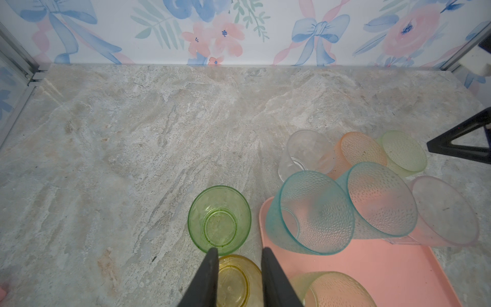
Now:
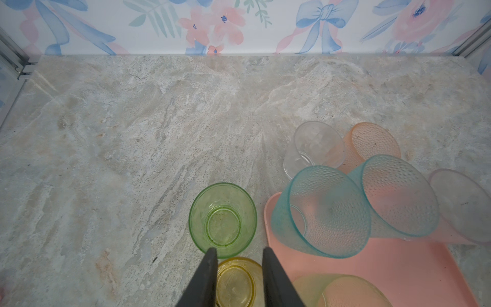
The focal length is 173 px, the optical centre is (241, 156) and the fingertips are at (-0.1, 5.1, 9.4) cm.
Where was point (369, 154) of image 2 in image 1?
[358, 161]
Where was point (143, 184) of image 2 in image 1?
[144, 187]
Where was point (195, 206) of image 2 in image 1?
[193, 208]
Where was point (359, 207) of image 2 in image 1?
[345, 209]
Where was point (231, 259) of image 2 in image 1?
[227, 256]
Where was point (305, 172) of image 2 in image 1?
[295, 176]
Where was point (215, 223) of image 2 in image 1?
[212, 225]
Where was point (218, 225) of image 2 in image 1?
[215, 227]
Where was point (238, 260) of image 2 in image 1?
[233, 257]
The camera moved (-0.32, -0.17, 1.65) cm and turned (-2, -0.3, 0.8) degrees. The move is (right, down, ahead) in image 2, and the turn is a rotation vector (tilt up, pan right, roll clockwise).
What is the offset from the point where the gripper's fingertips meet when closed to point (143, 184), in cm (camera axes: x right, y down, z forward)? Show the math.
Same point in image 1: (144, 187)
Lens distortion: small
With the camera's turn undone = (144, 187) rotated by (2, 0.3, -0.8) degrees = (146, 182)
Shift in x = 146 - 143 = 3 px, too small to triangulate
Depth by eye ~ 27.2 cm
Right of the camera ~ -15.6 cm
Down from the camera ~ 4.0 cm
Offset = (right, down, depth) - fingertips = (-15.6, 4.0, 27.2) - (-0.1, 5.1, 9.4) = (-15.5, -1.1, 17.8) cm
Between the fingers? no
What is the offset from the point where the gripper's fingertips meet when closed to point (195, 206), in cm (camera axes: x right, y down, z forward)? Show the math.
Same point in image 1: (193, 208)
Lens distortion: small
With the camera's turn undone = (193, 208) rotated by (2, 0.3, -0.8) degrees = (195, 202)
Shift in y = 202 - 206 = -4 px, too small to triangulate
Depth by eye ~ 19.3 cm
Right of the camera ~ -5.2 cm
Down from the camera ~ 5.2 cm
Offset = (right, down, depth) - fingertips = (-5.2, 5.2, 19.3) - (-0.1, 5.1, 9.4) = (-5.1, 0.1, 9.9) cm
Between the fingers? no
